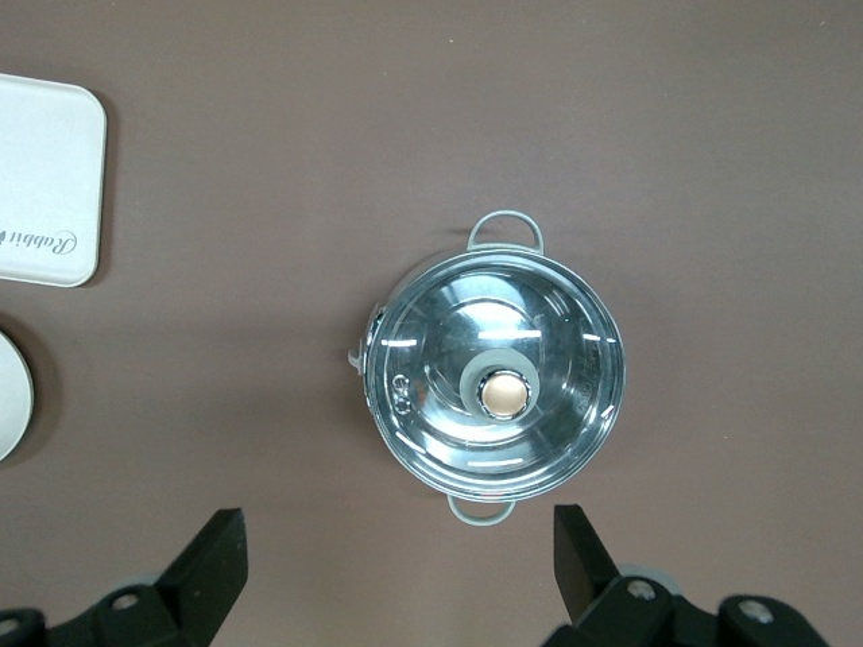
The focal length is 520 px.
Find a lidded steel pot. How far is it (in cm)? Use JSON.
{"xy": [496, 380], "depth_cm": 43.3}
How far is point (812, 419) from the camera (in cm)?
63.3
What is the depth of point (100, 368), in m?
0.610
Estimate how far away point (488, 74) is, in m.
0.577
